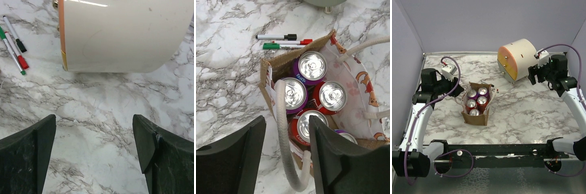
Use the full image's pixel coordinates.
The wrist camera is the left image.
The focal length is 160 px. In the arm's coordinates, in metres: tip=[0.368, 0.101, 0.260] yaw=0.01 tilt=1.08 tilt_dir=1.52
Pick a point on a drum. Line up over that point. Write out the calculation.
Drum: pixel (125, 36)
Spot straight below the gripper: (85, 124)
Offset right in the picture ≈ 0.044 m
Offset up in the picture ≈ 0.107 m
Picture right, in the arm's axes = (cos(yaw), sin(yaw)) = (cos(0.01), sin(0.01)) = (1.000, 0.010)
Picture up, in the arm's axes = (-sin(yaw), cos(yaw)) = (-0.010, 1.000)
Move = offset right × picture right + offset up × picture up = 0.044 × (1.000, 0.010) + 0.107 × (-0.010, 1.000) = (0.043, 0.107) m
Goal = tip + move = (0.368, 0.101) + (0.043, 0.107) = (0.411, 0.208) m
Distance to move = √(0.043² + 0.107²) = 0.115 m
Lined up before the move (within 0.02 m)? 0.115 ≥ 0.02, so no
